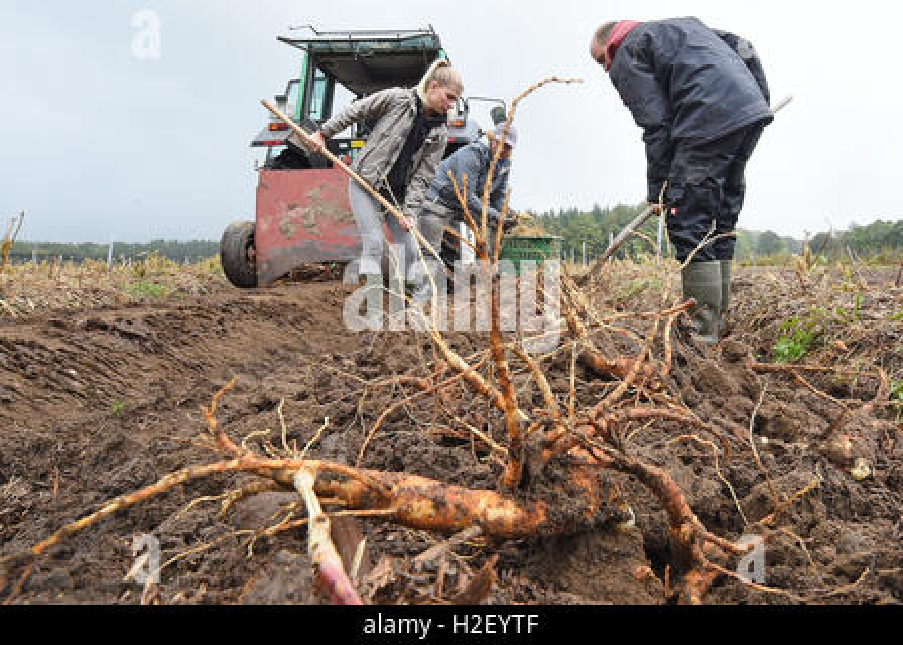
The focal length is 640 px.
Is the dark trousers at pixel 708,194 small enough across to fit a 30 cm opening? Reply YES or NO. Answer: NO.
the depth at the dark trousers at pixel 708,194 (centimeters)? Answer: Estimated at 318.6 cm.
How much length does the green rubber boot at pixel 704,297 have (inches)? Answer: close to 16.3 in
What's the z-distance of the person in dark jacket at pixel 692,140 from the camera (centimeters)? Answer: Looks like 316.1 cm.
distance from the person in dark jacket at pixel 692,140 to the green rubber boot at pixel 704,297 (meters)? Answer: They're about 0.786 m apart.
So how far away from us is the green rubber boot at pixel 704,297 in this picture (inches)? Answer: It's 129.5 in away.
